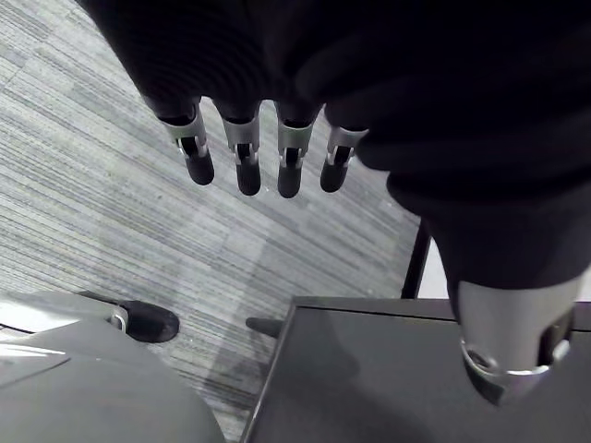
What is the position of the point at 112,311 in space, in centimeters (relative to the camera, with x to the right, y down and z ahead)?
(-28.0, 12.0, 41.1)

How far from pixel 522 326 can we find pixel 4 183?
0.703 m

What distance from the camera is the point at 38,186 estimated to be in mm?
493

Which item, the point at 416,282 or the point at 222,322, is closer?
the point at 222,322

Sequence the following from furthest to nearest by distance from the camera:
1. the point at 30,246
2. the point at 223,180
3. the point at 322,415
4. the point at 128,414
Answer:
the point at 223,180 > the point at 30,246 > the point at 322,415 > the point at 128,414

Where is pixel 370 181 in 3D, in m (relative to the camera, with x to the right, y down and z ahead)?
(0.212, -0.151, 0.855)

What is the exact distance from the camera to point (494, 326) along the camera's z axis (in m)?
0.072

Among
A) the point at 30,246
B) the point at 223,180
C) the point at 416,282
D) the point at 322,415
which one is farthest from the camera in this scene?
the point at 416,282

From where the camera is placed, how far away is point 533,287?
0.061 metres

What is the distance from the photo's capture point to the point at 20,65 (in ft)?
1.631

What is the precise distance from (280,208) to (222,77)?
0.632 metres

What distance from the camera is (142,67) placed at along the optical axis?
7.0 centimetres

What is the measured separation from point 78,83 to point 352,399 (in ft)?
2.327

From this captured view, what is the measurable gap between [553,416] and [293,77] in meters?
0.203

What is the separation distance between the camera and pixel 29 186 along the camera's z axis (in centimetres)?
48.7

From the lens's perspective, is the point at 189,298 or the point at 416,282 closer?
the point at 189,298

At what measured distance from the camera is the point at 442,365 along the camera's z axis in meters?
0.205

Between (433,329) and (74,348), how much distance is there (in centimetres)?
25.9

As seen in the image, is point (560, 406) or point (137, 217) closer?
point (560, 406)

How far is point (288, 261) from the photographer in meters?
0.700

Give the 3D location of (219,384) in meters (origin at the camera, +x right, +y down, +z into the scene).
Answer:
(-0.177, 0.329, 0.594)

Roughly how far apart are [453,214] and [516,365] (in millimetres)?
55

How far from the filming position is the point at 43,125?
505mm
